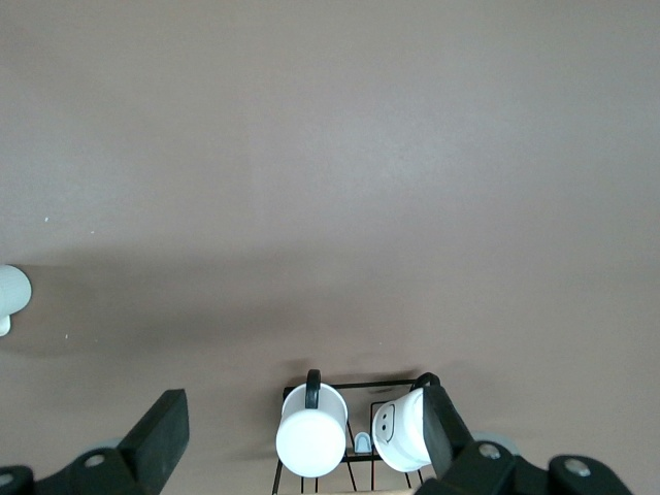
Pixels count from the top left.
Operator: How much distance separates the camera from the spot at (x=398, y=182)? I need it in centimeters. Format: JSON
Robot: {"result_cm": 60}
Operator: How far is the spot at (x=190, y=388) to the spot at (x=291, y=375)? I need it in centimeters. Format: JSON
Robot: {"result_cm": 17}
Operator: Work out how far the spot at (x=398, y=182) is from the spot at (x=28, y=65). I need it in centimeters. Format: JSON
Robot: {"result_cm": 56}
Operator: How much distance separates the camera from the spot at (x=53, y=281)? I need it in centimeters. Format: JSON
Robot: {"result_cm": 62}
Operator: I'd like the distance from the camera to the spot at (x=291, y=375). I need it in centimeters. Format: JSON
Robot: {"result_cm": 64}
